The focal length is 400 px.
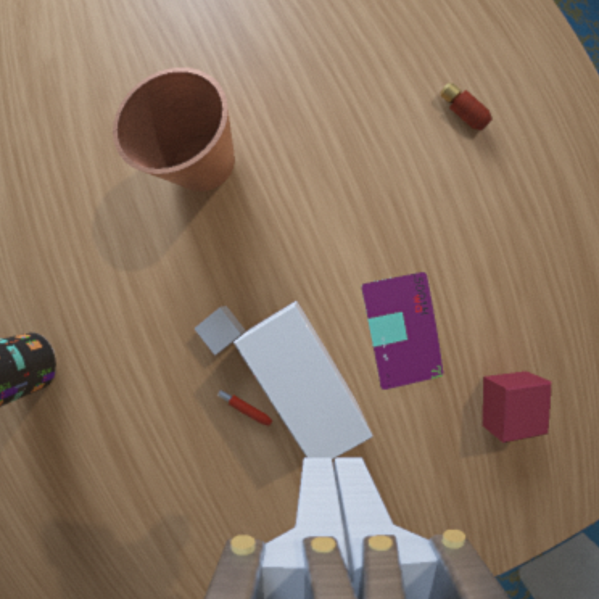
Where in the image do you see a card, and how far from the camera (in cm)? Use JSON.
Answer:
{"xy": [403, 330], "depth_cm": 30.4}

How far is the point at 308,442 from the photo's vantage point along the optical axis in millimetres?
224

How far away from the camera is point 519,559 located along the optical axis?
1.013ft

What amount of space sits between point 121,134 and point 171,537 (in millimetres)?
340

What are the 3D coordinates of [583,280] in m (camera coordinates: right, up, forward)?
(0.261, 0.027, 0.302)

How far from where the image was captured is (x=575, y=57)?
29.6 centimetres

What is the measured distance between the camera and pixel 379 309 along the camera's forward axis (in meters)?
0.30

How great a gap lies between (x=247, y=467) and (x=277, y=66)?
34.1 centimetres

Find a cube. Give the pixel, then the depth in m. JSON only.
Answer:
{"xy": [219, 329], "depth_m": 0.281}

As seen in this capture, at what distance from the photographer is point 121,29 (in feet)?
0.98

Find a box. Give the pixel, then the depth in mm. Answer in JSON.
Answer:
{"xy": [303, 384], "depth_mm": 223}

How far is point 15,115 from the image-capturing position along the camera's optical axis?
0.30 metres

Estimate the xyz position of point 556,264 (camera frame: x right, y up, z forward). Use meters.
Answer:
(0.227, 0.038, 0.302)

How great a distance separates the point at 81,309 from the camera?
30.6cm

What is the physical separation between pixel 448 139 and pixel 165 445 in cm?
35.3

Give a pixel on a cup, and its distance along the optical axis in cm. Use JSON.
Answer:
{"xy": [177, 129], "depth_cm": 27.6}

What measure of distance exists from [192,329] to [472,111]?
0.944ft

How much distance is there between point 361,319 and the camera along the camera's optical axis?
304mm

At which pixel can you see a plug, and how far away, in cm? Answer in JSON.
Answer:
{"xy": [245, 408], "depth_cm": 29.8}
